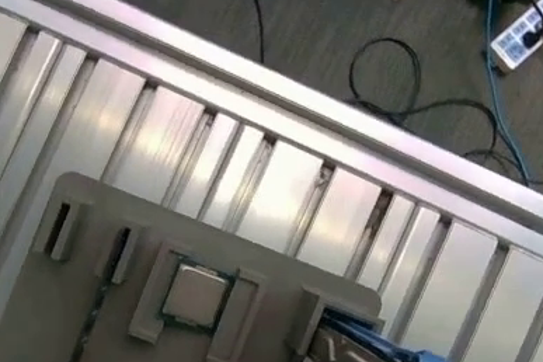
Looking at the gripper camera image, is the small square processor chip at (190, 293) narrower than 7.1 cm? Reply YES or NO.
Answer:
YES
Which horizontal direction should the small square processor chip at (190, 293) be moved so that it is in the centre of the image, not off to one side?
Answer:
Right
